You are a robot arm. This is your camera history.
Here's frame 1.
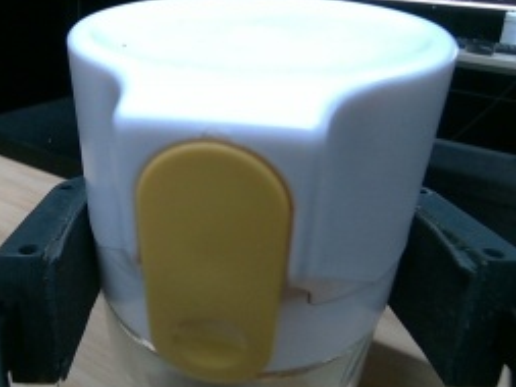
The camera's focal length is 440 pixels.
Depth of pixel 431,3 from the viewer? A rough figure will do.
159 cm
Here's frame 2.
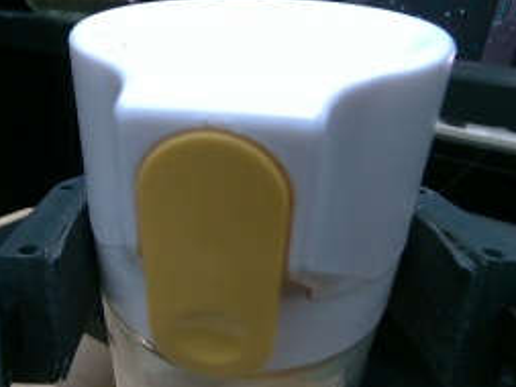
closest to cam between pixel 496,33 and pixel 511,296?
Pixel 511,296
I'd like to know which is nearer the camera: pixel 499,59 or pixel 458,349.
Pixel 458,349
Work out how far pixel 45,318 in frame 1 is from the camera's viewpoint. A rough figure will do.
6 cm
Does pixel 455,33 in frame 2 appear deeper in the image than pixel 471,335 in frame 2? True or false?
True
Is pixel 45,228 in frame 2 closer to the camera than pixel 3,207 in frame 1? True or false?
True
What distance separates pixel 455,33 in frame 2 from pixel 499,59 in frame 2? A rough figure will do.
16 cm
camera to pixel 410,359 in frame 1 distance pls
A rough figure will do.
24 cm
